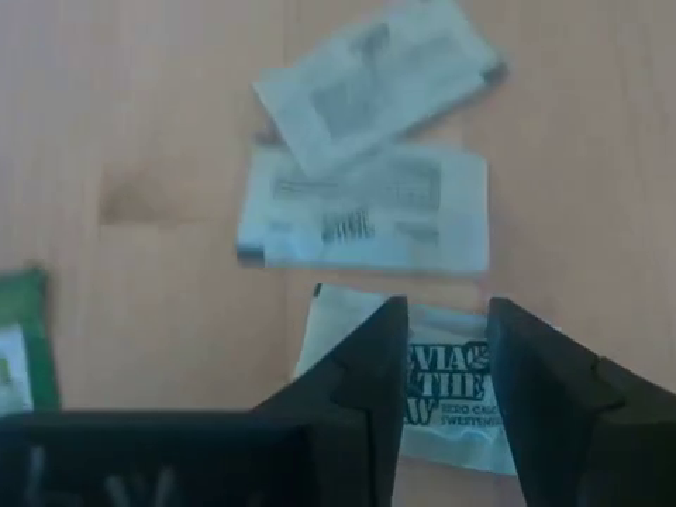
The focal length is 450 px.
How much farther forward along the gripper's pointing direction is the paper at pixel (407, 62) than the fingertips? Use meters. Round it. 0.04 m
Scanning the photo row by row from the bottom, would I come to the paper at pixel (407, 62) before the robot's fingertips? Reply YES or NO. NO
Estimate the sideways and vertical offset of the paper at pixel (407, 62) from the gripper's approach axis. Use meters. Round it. left 0.01 m and up 0.06 m
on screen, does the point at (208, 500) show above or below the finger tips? below
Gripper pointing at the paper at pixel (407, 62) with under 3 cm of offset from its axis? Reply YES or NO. NO
